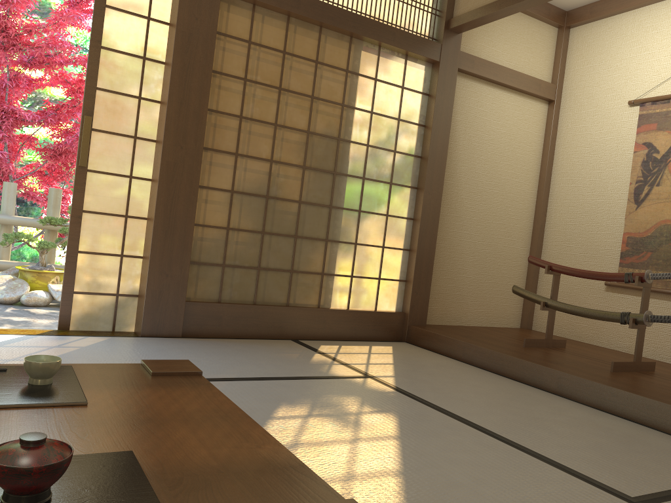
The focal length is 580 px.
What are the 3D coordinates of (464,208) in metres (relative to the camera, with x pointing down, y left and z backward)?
(-0.36, -1.09, -4.91)

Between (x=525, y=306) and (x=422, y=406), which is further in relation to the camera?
(x=525, y=306)

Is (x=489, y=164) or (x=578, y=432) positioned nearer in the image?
(x=578, y=432)

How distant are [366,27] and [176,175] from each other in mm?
1782

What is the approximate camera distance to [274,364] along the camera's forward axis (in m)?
3.24

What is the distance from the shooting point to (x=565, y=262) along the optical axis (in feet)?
16.7

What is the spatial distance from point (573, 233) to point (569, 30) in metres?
1.87

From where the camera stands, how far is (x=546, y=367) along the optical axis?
136 inches

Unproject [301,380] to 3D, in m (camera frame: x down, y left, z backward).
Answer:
(0.66, 0.18, -2.96)

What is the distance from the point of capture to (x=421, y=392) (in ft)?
9.85

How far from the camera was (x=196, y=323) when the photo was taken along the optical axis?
3.79 meters

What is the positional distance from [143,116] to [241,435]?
302 centimetres

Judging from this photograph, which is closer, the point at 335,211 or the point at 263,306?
the point at 263,306

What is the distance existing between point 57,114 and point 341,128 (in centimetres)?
357

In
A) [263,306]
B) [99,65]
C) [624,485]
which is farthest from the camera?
[263,306]

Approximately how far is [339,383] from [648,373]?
2069 millimetres

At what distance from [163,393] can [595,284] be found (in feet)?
14.2

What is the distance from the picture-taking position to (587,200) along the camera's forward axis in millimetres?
4955

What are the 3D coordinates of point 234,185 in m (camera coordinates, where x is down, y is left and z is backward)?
(-0.44, 0.68, -3.89)

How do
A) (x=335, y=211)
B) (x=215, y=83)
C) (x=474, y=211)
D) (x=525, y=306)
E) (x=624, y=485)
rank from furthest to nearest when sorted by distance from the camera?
(x=525, y=306) > (x=474, y=211) > (x=335, y=211) > (x=215, y=83) > (x=624, y=485)

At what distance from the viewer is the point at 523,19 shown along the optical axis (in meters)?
5.08

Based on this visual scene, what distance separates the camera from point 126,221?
366 centimetres

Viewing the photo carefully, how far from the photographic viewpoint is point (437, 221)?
467cm
